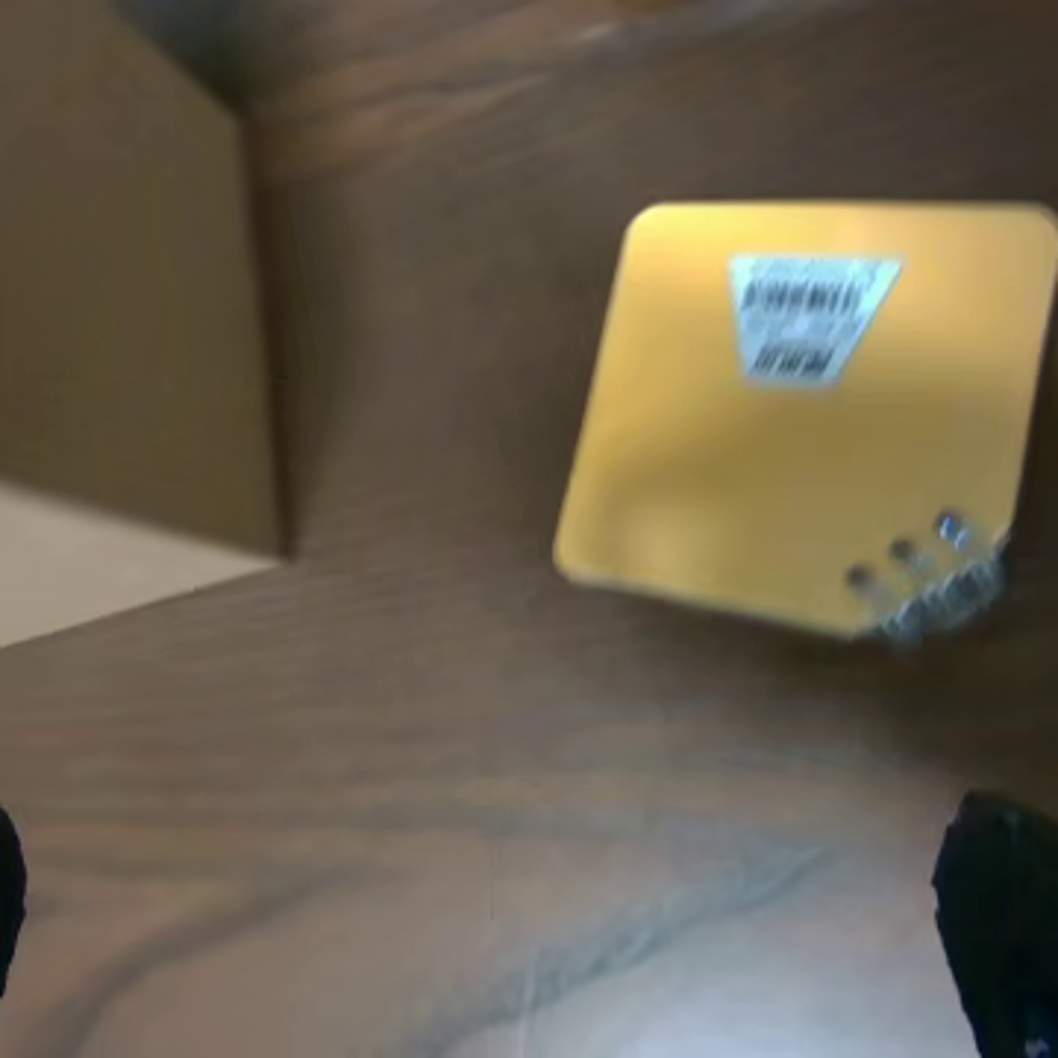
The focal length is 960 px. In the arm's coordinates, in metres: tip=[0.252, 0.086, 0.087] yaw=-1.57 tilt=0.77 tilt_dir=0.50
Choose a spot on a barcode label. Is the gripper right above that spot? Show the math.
Barcode label: at (812, 298)
Going straight down, the gripper lands at: (688, 817)
Gap right in the picture ≈ 0.031 m
Gap up in the picture ≈ 0.094 m
Picture right, in the arm's axes = (cos(yaw), sin(yaw)) = (cos(-1.57), sin(-1.57)) = (0.001, -1.000)
Picture up, in the arm's axes = (-sin(yaw), cos(yaw)) = (1.000, 0.001)
Move = gap right × picture right + gap up × picture up = 0.031 × (0.001, -1.000) + 0.094 × (1.000, 0.001) = (0.094, -0.031) m
New position = tip + move = (0.252, 0.086) + (0.094, -0.031) = (0.346, 0.055) m
Length of the move = √(0.094² + (-0.031)²) = 0.099 m
Lined up (within 0.02 m)? 0.099 ≥ 0.02, so no
